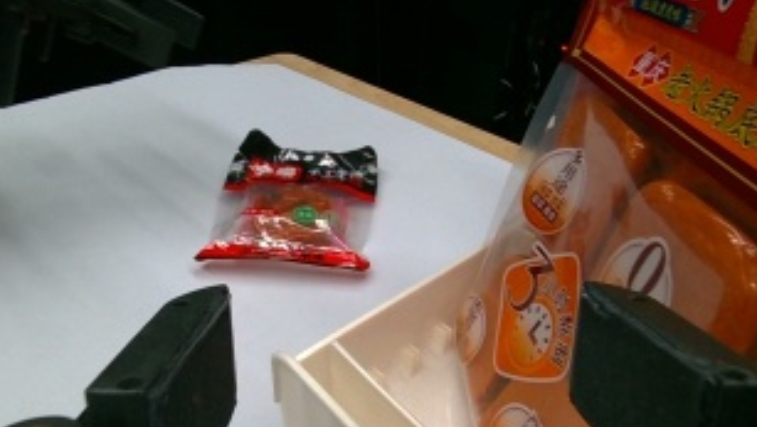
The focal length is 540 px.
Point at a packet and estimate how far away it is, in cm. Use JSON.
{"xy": [297, 191], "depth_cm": 39.0}
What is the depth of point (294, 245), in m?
0.347
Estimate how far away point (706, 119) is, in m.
0.153
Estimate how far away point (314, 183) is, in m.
0.411
